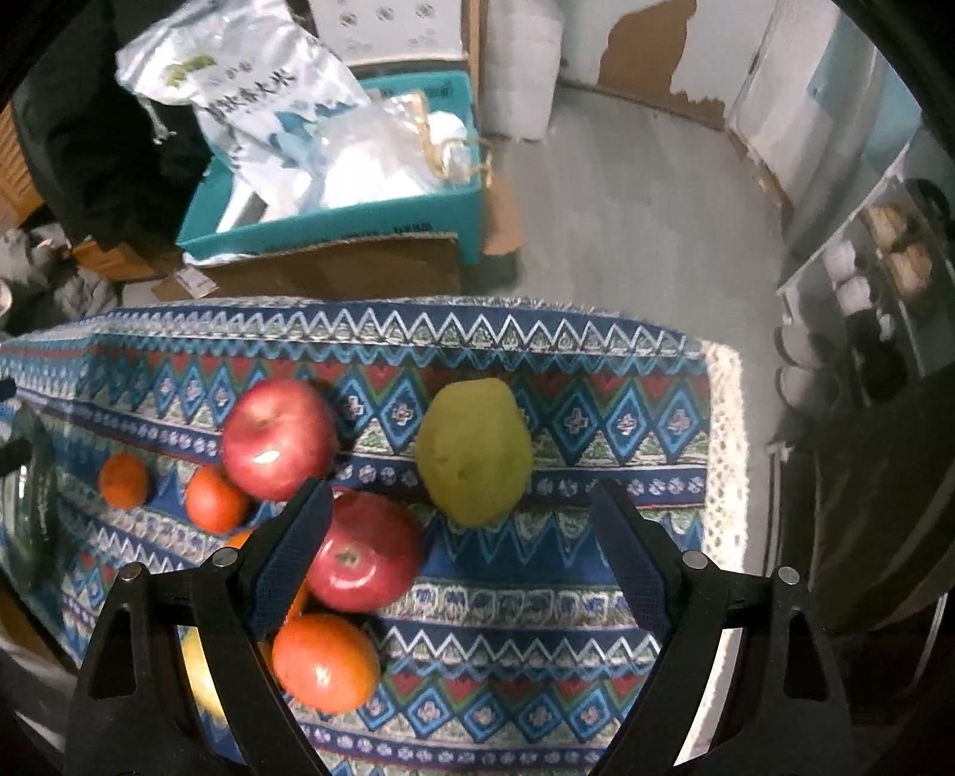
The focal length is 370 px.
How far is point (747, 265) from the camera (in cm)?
72.7
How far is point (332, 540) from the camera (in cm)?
16.7
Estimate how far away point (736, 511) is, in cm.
18.5
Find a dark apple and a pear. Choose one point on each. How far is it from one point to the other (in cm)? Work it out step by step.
Dark apple: at (364, 551), depth ≈ 16.4 cm
Pear: at (474, 450), depth ≈ 17.3 cm
Offset across the image ≈ 7.4 cm
Depth offset = 17.3 - 16.4 = 0.9 cm
Distance = sqrt(offset across the image^2 + depth offset^2) = sqrt(7.4^2 + 0.9^2) = 7.5 cm
